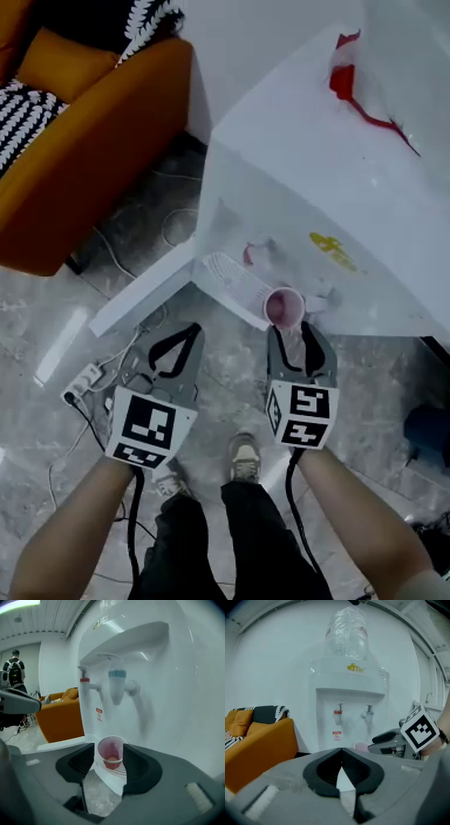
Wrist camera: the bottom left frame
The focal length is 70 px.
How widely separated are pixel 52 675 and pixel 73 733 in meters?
2.353

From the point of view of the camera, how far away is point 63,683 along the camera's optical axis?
1877mm

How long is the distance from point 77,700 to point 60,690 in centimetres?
211.2

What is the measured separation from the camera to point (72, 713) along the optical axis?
514mm

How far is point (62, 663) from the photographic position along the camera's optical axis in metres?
1.613

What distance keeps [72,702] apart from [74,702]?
15 mm

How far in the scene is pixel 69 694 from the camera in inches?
39.46

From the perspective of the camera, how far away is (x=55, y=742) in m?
0.260

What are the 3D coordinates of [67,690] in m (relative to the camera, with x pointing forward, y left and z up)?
(1.451, 1.149, 0.558)

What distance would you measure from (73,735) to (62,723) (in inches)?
6.72

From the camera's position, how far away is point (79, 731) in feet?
1.992

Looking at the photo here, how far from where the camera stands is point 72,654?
52.23 inches

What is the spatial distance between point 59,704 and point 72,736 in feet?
1.094

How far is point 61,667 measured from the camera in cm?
165.7

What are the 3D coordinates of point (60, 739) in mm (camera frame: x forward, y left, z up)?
(492, 479, -258)

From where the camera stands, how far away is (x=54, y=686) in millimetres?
1713

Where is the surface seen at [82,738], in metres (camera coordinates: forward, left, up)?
(0.327, 0.159, -0.142)

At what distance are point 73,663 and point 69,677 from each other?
0.695 metres
